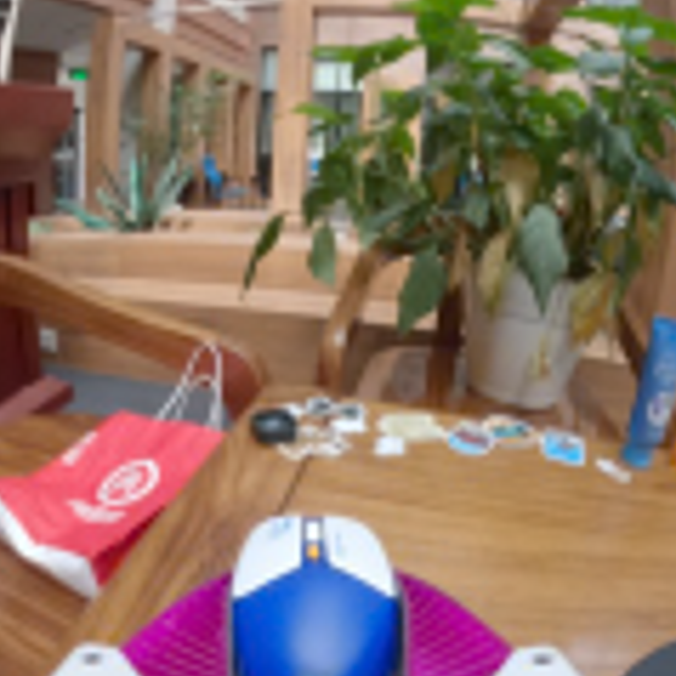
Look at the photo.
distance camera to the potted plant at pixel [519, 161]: 784 millimeters.
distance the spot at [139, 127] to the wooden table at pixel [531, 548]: 6349 millimeters.
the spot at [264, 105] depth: 7656 millimeters.
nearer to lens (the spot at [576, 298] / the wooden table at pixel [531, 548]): The wooden table at pixel [531, 548].
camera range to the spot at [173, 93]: 5698 millimeters.
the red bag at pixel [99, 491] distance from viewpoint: 550 millimeters.
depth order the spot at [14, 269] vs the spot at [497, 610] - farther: The spot at [14, 269].
